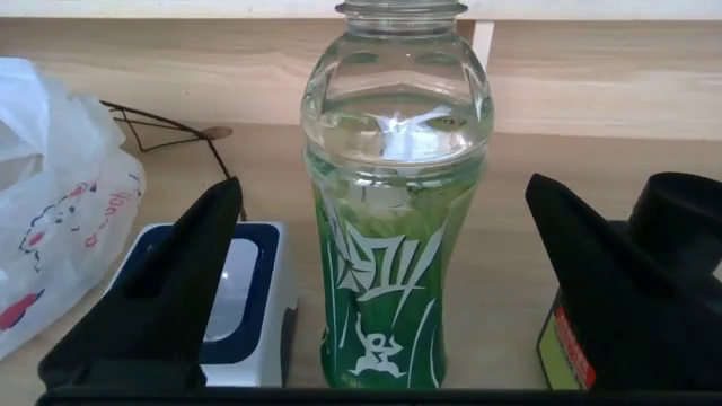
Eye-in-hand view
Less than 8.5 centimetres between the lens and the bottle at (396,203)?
no
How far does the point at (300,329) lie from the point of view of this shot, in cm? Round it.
Its depth is about 26 centimetres.
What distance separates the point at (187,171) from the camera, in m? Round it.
It's roughly 0.45 metres from the lens.
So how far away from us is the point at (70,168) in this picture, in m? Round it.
Roughly 0.30 metres.
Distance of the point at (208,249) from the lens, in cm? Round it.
Somewhere near 9 centimetres.
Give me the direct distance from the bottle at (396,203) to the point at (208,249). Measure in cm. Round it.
It comes to 5 centimetres.
